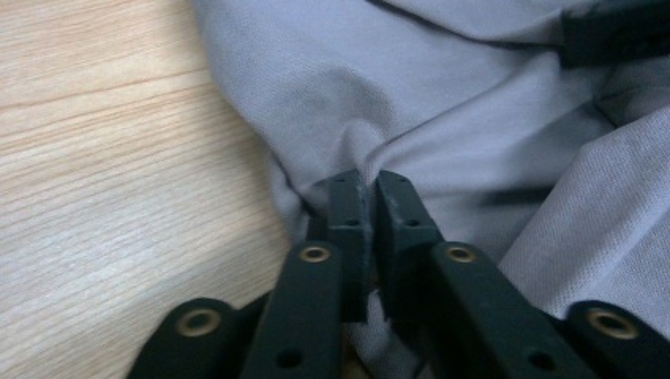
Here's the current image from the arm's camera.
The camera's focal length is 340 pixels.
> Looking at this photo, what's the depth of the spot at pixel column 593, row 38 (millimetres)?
114 millimetres from the camera.
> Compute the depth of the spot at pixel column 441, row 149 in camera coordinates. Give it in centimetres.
Estimated at 11.9 centimetres.
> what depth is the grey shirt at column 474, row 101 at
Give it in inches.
5.2 inches, roughly.
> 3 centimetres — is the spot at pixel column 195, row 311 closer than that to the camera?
no
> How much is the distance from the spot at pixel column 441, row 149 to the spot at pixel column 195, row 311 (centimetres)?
Straight line: 9.2 centimetres.
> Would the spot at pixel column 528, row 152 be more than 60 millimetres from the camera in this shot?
yes
